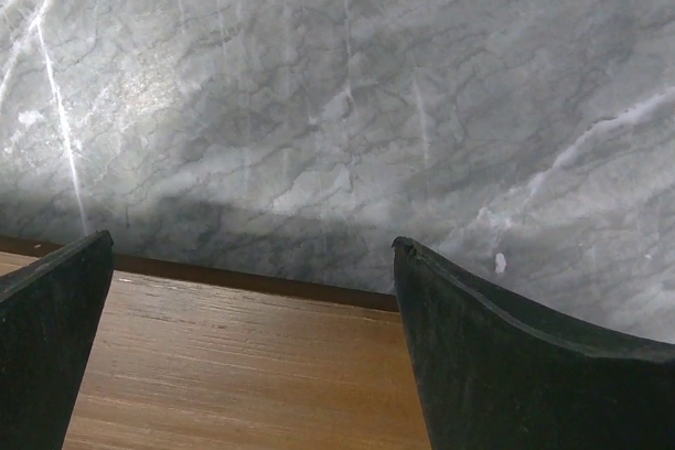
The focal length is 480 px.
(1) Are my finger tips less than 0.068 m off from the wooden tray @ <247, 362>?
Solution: yes
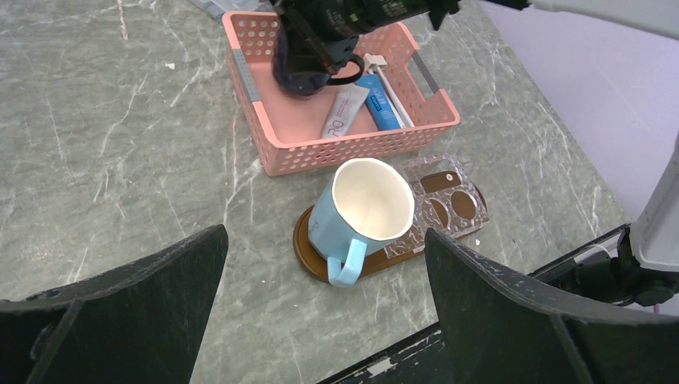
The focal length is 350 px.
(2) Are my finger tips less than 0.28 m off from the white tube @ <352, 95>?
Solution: no
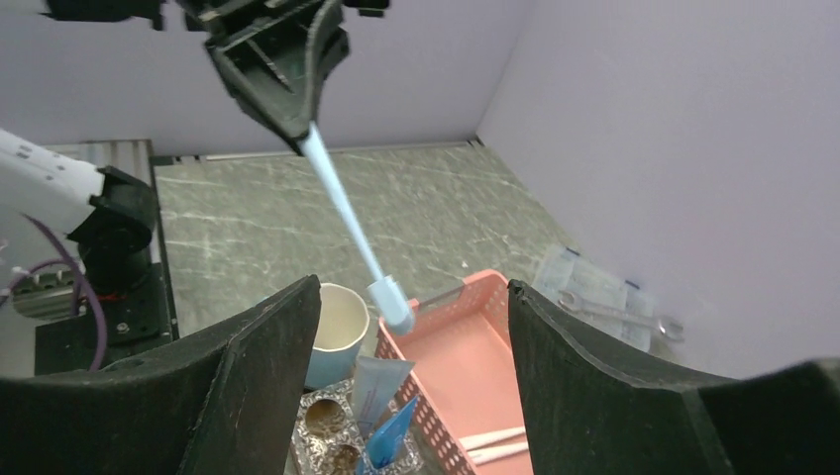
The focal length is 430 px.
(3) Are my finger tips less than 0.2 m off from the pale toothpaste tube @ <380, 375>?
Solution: no
